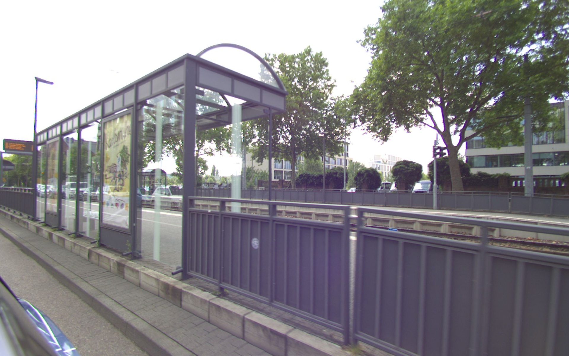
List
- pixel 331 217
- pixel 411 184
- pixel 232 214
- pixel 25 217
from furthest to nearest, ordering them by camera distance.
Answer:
pixel 411 184 → pixel 232 214 → pixel 331 217 → pixel 25 217

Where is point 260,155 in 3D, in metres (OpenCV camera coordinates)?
(-2.23, -2.41, 33.77)

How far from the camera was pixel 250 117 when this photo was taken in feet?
17.6

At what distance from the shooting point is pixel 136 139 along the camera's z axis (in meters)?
4.32

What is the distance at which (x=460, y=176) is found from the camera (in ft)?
74.1

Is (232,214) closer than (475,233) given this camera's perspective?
No

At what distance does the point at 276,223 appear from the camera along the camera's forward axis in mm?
13536

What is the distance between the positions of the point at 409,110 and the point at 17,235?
943 inches

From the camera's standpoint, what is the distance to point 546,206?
12.5m

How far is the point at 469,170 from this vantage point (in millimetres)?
30348

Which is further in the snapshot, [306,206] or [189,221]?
[306,206]

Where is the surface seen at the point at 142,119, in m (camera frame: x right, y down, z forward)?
(-2.04, -0.83, 4.38)

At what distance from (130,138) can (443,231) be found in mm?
11083

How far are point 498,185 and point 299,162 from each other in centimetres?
2101

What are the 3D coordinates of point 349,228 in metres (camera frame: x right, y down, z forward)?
(2.98, 2.15, 12.63)

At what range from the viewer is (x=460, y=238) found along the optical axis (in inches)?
397

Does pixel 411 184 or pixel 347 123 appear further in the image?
pixel 411 184

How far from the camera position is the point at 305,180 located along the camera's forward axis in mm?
42916

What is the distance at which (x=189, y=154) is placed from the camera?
11.3 ft

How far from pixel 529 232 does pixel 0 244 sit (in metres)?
15.2

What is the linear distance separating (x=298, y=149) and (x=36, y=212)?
2771cm

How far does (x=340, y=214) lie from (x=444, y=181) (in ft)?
74.3

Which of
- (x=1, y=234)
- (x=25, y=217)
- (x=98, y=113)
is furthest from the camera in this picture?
(x=25, y=217)
